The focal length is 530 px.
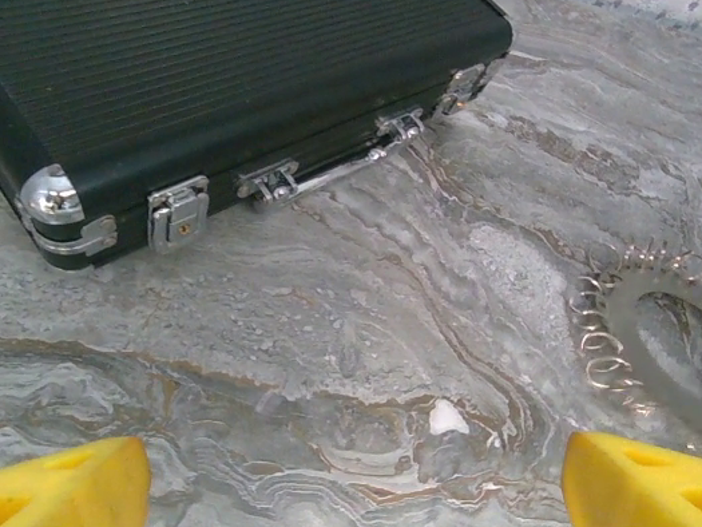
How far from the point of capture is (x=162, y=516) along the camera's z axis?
201mm

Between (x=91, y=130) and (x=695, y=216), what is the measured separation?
431mm

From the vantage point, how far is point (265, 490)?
0.715 ft

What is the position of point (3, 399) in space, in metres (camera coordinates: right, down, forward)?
(-0.137, 0.053, 0.202)

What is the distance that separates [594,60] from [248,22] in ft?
1.192

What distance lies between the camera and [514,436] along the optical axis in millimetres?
268

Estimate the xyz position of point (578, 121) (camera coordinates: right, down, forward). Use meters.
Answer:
(0.184, -0.115, 0.424)

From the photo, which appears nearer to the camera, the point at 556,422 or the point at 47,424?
the point at 47,424

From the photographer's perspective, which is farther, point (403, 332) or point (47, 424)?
point (403, 332)

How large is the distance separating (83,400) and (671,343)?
1.120ft

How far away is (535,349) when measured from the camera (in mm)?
300

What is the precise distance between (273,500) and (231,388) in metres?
0.051

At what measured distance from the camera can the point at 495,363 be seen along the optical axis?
28.6 centimetres

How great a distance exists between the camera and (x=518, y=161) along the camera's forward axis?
0.375 metres

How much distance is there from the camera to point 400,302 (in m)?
0.285

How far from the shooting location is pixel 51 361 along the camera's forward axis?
0.703 feet

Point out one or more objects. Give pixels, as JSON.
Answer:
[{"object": "keyring", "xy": [701, 412]}]

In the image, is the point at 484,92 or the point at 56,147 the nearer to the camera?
the point at 56,147
